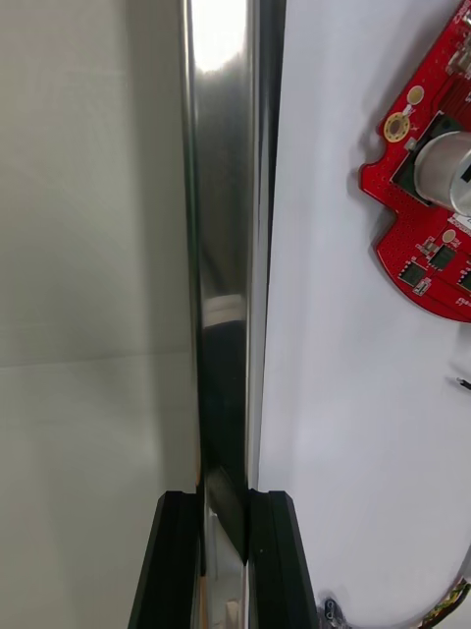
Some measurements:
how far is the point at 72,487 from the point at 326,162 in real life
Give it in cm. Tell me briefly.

About 11.6 cm apart.

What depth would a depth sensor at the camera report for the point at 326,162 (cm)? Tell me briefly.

The camera is 9.5 cm from the point at 326,162.

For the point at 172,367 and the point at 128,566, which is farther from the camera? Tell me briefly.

The more distant is the point at 128,566.

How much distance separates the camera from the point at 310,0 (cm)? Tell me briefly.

Estimated at 8.1 cm.

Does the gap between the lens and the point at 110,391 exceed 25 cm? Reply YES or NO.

NO

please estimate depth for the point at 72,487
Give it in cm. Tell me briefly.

About 11.6 cm from the camera.

